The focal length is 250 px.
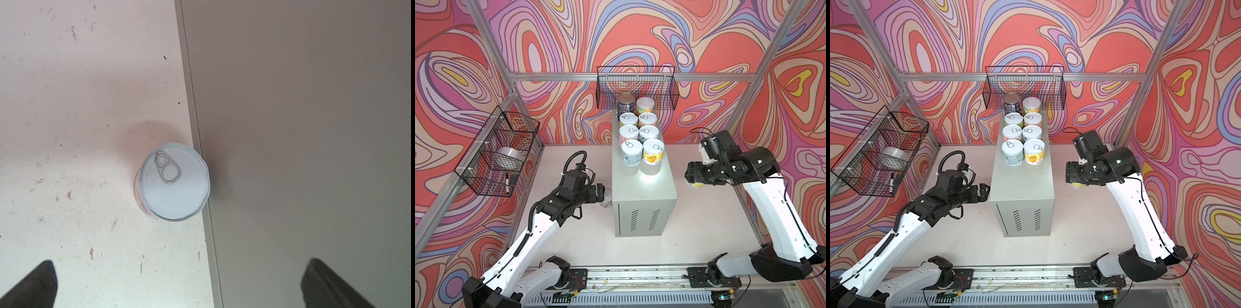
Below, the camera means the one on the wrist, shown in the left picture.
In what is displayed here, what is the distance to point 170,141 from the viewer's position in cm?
32.7

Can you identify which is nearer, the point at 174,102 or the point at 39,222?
the point at 39,222

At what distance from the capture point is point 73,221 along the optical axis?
0.879 ft

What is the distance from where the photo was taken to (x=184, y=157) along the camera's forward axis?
26.3cm

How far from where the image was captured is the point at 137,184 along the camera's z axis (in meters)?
0.30

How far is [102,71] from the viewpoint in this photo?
31.5 cm

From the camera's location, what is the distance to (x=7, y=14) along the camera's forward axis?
0.938 ft

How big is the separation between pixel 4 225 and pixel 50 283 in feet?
0.71

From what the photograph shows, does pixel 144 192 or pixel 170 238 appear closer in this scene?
pixel 144 192

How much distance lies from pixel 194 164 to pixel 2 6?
1.032 ft

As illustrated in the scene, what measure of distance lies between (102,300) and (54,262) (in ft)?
0.20

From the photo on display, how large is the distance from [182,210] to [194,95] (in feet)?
0.48

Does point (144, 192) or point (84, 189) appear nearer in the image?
point (144, 192)

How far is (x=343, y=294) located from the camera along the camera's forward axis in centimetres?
8.2

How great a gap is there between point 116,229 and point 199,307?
12.4cm

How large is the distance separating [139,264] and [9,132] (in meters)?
0.20

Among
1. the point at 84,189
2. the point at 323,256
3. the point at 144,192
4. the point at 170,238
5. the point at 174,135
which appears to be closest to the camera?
the point at 323,256

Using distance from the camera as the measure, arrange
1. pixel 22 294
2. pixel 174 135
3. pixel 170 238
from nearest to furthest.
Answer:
pixel 22 294, pixel 170 238, pixel 174 135

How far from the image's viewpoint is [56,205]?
265 millimetres

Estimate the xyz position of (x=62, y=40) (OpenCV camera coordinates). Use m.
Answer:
(-0.190, -0.141, 0.304)

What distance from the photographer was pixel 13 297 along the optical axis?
0.236ft

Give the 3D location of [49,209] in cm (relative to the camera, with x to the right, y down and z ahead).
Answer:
(-17.1, 5.6, 26.2)

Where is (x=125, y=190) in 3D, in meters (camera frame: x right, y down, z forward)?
(-0.097, 0.040, 0.294)
